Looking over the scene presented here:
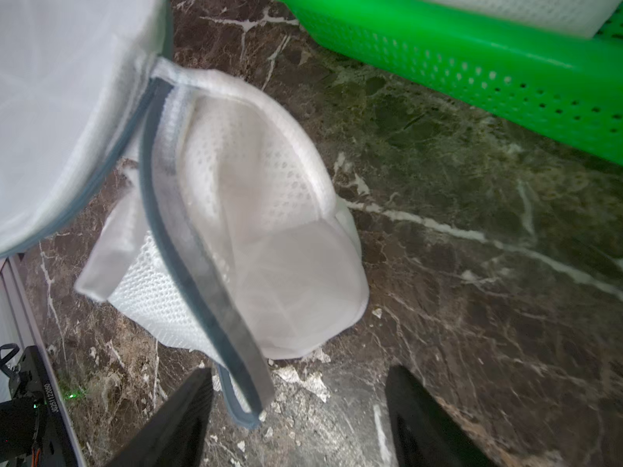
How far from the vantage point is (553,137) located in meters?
0.16

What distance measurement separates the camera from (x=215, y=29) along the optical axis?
0.33 meters

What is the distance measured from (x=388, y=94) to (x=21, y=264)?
2.135 ft

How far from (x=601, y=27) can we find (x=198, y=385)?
27.9 centimetres

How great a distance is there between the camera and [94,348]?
31.7cm

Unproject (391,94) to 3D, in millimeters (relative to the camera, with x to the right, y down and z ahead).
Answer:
(65, -107, 221)

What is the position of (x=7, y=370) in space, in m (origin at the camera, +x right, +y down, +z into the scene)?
(-0.442, 0.185, 0.350)

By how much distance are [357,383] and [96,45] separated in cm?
22.0

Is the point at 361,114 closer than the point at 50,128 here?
No

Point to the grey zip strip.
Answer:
(199,283)

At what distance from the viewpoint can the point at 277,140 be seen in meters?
0.09

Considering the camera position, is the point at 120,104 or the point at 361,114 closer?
the point at 120,104

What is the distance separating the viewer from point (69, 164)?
7.8 centimetres

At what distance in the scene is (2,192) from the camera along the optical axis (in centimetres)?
8.4

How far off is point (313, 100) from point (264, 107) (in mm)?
180

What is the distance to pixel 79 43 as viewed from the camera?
3.47 inches

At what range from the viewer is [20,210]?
80mm
